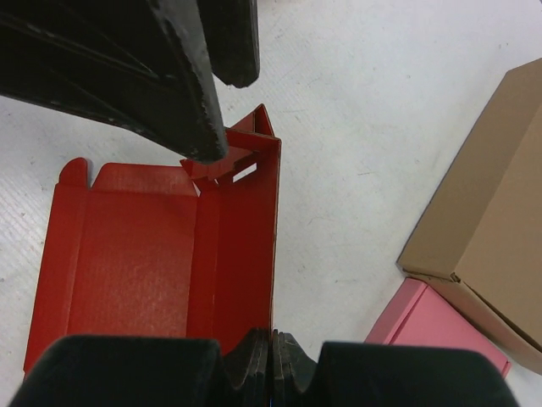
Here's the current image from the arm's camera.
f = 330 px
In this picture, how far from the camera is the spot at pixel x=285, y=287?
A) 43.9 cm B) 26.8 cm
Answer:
B) 26.8 cm
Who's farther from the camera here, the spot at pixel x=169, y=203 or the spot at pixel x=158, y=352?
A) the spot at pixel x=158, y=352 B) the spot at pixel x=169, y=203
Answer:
B) the spot at pixel x=169, y=203
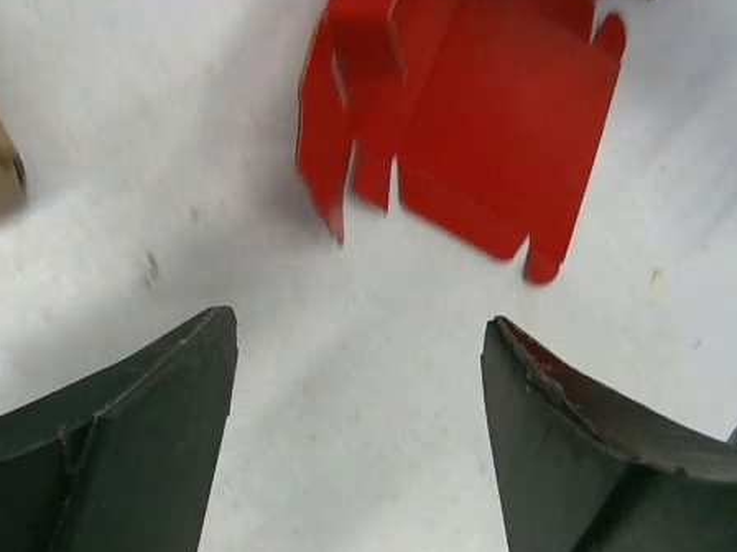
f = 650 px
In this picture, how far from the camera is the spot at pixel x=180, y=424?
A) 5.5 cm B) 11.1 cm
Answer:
B) 11.1 cm
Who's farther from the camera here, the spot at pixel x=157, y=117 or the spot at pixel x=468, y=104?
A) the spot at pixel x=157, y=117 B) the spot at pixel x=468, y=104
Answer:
B) the spot at pixel x=468, y=104
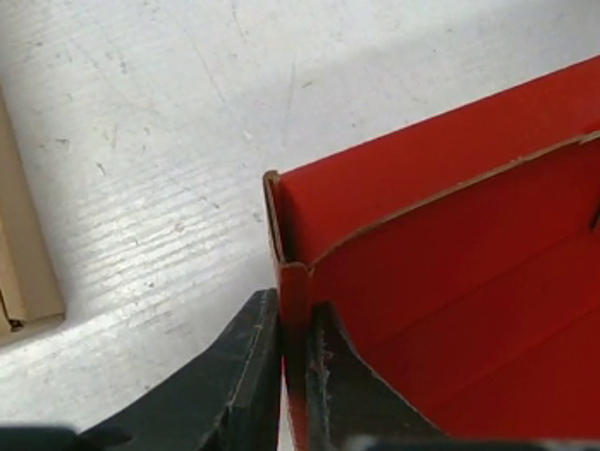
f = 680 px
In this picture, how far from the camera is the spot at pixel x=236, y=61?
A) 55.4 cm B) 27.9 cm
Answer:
B) 27.9 cm
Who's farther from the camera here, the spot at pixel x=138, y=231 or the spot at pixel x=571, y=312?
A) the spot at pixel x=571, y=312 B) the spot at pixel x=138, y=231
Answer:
B) the spot at pixel x=138, y=231
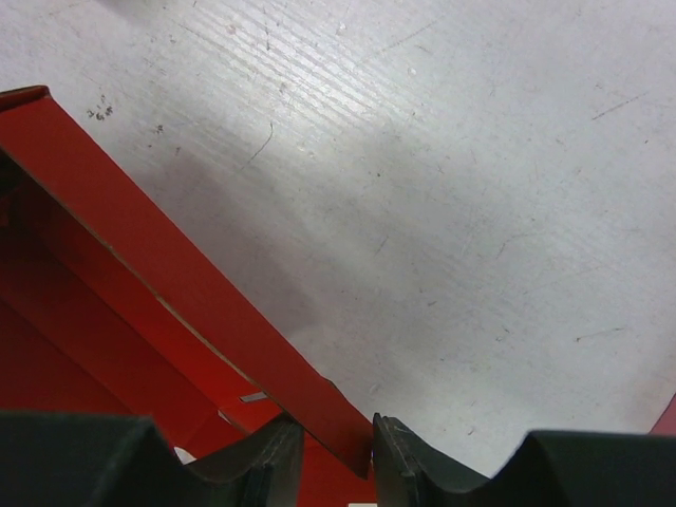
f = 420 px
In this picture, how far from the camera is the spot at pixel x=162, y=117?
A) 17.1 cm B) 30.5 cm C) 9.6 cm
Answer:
A) 17.1 cm
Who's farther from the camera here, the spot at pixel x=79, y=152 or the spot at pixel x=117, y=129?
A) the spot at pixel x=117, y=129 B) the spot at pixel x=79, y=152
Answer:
A) the spot at pixel x=117, y=129
